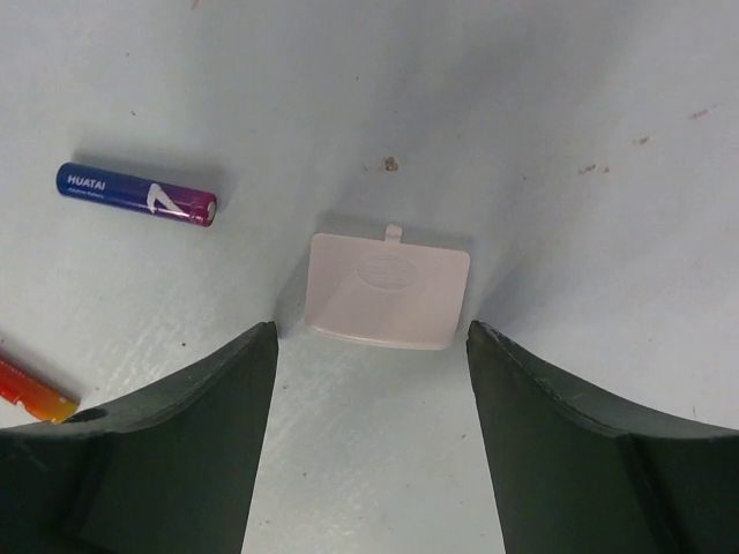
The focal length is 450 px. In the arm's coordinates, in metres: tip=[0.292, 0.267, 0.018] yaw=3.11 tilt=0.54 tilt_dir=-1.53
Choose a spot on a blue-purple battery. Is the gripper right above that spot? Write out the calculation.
Blue-purple battery: pixel (157, 199)
Going straight down, the gripper lands at: (371, 327)
Gap right in the picture ≈ -0.059 m
Gap up in the picture ≈ 0.046 m
Picture right, in the arm's axes = (cos(yaw), sin(yaw)) = (cos(3.11), sin(3.11)) = (-1.000, 0.032)
Picture up, in the arm's axes = (-sin(yaw), cos(yaw)) = (-0.032, -1.000)
Move = gap right × picture right + gap up × picture up = -0.059 × (-1.000, 0.032) + 0.046 × (-0.032, -1.000) = (0.058, -0.048) m
New position = tip + move = (0.292, 0.267) + (0.058, -0.048) = (0.350, 0.219) m
Distance to move = √(0.058² + (-0.048)²) = 0.075 m
Lined up (within 0.02 m)? 0.075 ≥ 0.02, so no
